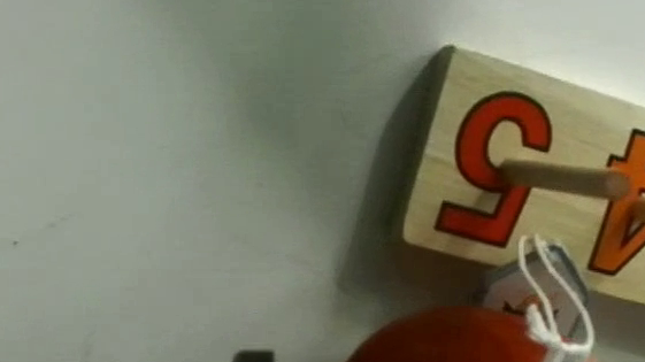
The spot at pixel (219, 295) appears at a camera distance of 23 cm.
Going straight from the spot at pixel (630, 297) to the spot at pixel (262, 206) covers 11 cm.
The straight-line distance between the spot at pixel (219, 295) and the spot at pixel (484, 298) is 7 cm.
